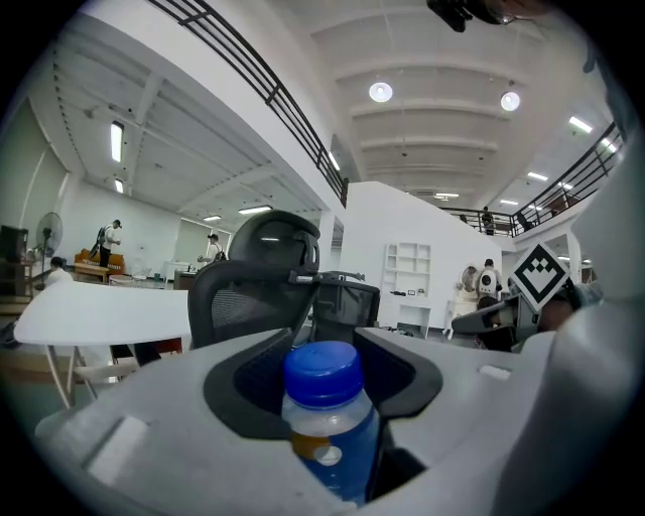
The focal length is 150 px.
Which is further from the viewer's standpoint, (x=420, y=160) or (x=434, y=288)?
(x=420, y=160)

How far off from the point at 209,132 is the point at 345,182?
12.253 ft

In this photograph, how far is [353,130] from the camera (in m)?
4.322

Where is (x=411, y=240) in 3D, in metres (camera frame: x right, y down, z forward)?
(2.080, -0.322, 3.194)

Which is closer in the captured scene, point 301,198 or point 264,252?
point 264,252

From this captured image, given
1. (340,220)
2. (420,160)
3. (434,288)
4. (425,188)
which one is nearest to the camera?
(434,288)

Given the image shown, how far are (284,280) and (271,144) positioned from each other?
184.8 cm

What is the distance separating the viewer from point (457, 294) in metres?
2.562

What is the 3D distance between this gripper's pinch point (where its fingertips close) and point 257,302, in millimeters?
294

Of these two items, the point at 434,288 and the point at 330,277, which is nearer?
the point at 330,277

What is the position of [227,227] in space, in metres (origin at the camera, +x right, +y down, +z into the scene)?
(-3.738, -1.078, 5.437)

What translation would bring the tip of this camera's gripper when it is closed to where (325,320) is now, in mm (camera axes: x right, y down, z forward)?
(21, 469, 1019)

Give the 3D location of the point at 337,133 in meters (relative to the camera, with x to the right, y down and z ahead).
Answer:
(0.453, -3.481, 3.683)

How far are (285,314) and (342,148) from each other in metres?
5.332

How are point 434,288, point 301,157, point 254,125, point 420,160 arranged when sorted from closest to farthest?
point 254,125, point 301,157, point 434,288, point 420,160

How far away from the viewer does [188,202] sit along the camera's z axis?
11.806 ft

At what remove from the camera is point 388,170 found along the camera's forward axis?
6240 millimetres

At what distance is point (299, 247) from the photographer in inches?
16.99

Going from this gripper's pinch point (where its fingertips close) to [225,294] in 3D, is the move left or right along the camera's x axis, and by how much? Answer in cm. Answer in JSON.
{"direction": "left", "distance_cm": 19.1}

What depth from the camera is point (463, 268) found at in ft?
8.626

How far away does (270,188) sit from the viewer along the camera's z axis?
3006 millimetres

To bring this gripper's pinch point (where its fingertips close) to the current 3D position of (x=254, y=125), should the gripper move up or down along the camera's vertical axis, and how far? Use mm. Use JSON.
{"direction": "up", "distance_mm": 1426}

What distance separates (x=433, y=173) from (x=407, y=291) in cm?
625.5

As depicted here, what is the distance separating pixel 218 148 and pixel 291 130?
1.195 meters

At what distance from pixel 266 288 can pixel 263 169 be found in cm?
248.9

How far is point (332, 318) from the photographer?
3.603 feet

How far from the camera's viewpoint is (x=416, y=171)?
586.8 centimetres
